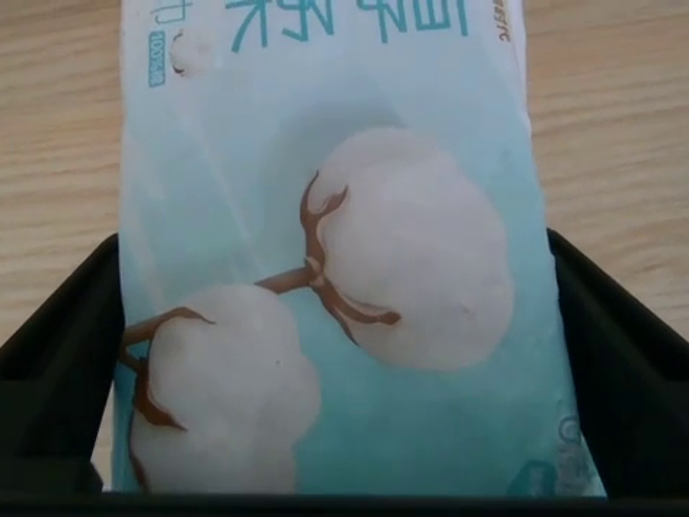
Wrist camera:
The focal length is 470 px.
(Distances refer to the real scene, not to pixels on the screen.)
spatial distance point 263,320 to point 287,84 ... 5.5 cm
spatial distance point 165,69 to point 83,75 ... 9.8 cm
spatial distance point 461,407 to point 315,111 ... 7.2 cm
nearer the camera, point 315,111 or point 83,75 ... Point 315,111
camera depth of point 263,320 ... 9.8 cm
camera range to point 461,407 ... 9.9 cm
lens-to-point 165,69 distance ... 10.9 cm
